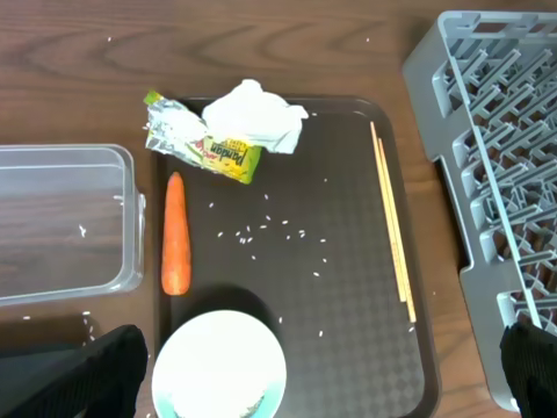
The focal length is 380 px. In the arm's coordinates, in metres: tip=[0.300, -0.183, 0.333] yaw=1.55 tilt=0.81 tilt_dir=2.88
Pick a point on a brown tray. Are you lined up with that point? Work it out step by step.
Brown tray: pixel (362, 372)
Spot straight below the gripper: (248, 336)
Error right in the image ≈ 0.130 m
Error up in the image ≈ -0.036 m
Image right, in the arm's axes = (cos(yaw), sin(yaw)) = (cos(1.55), sin(1.55)) = (0.021, 1.000)
Image up, in the arm's axes = (-sin(yaw), cos(yaw)) = (-1.000, 0.021)
Move = error right · image right + error up · image up = 0.130 · (0.021, 1.000) + (-0.036) · (-1.000, 0.021) = (0.039, 0.129) m
New position = tip + move = (0.300, -0.183) + (0.039, 0.129) = (0.339, -0.054) m
Distance to move = √(0.039² + 0.129²) = 0.135 m
Lined up (within 0.02 m)? 0.135 ≥ 0.02, so no
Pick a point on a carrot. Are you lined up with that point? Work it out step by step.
Carrot: pixel (176, 245)
Spot straight below the gripper: (248, 336)
Error right in the image ≈ -0.080 m
Error up in the image ≈ 0.089 m
Image right, in the arm's axes = (cos(yaw), sin(yaw)) = (cos(1.55), sin(1.55)) = (0.021, 1.000)
Image up, in the arm's axes = (-sin(yaw), cos(yaw)) = (-1.000, 0.021)
Move = error right · image right + error up · image up = -0.080 · (0.021, 1.000) + 0.089 · (-1.000, 0.021) = (-0.091, -0.078) m
New position = tip + move = (0.300, -0.183) + (-0.091, -0.078) = (0.209, -0.261) m
Distance to move = √((-0.091)² + (-0.078)²) = 0.120 m
Lined up (within 0.02 m)? 0.120 ≥ 0.02, so no
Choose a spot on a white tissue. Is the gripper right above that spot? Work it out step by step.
White tissue: pixel (251, 116)
Spot straight below the gripper: (248, 336)
Error right in the image ≈ -0.015 m
Error up in the image ≈ 0.249 m
Image right, in the arm's axes = (cos(yaw), sin(yaw)) = (cos(1.55), sin(1.55)) = (0.021, 1.000)
Image up, in the arm's axes = (-sin(yaw), cos(yaw)) = (-1.000, 0.021)
Move = error right · image right + error up · image up = -0.015 · (0.021, 1.000) + 0.249 · (-1.000, 0.021) = (-0.249, -0.010) m
New position = tip + move = (0.300, -0.183) + (-0.249, -0.010) = (0.051, -0.193) m
Distance to move = √((-0.249)² + (-0.010)²) = 0.249 m
Lined up (within 0.02 m)? 0.249 ≥ 0.02, so no
